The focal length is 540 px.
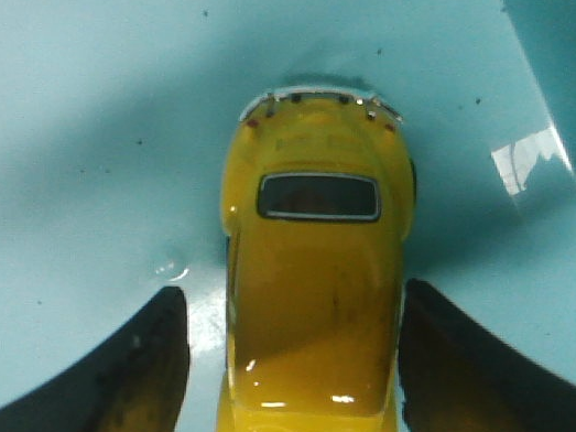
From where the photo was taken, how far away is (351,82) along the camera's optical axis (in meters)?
0.133

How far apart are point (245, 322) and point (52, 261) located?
0.223ft

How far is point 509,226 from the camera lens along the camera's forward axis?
0.140 metres

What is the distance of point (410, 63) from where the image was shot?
0.131 meters

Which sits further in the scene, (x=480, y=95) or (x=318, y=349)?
(x=480, y=95)

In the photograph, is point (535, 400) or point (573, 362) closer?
point (535, 400)

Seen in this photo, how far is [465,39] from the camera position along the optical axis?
12.9cm

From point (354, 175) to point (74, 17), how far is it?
0.081 m

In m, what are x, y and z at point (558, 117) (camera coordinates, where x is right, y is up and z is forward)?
(0.065, 0.024, 0.131)

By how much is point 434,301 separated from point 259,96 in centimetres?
6.4

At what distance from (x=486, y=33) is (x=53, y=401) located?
118mm

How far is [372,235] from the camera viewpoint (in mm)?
104

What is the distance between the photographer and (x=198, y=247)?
0.474 ft

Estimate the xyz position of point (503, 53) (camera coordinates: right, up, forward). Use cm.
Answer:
(5.2, 3.9, 12.9)

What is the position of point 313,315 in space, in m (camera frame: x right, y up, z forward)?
(0.005, -0.019, 0.103)

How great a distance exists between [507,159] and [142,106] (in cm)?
9.2

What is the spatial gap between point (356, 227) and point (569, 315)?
0.077 meters

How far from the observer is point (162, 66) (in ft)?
0.441

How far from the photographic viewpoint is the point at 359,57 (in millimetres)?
131

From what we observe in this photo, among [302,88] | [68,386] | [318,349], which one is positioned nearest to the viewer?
[68,386]

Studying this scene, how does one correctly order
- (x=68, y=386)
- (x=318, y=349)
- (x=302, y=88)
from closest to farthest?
(x=68, y=386) → (x=318, y=349) → (x=302, y=88)

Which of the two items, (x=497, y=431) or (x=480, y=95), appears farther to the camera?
(x=480, y=95)

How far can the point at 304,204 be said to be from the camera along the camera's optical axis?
0.107m
